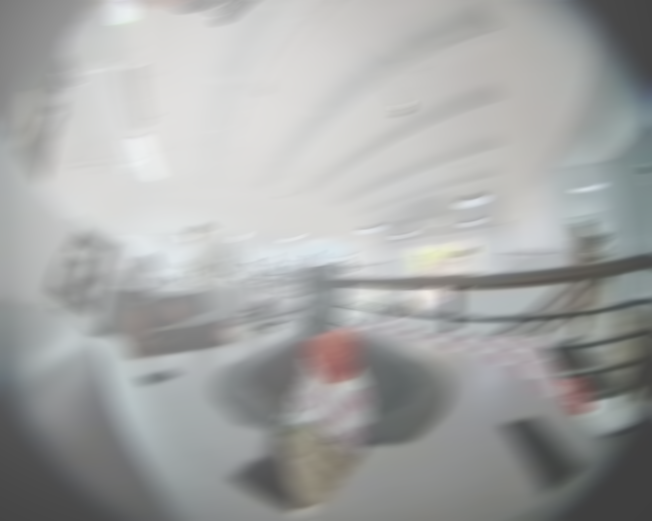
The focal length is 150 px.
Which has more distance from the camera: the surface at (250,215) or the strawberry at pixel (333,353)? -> the surface at (250,215)
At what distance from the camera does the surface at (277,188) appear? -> approx. 4.51 m
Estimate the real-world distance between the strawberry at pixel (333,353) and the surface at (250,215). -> approx. 4.81 m
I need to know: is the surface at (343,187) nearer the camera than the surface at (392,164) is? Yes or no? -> no
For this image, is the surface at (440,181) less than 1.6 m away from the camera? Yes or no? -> no
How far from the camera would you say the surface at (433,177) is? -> approx. 3.71 m
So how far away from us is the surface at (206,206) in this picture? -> approx. 3.51 m
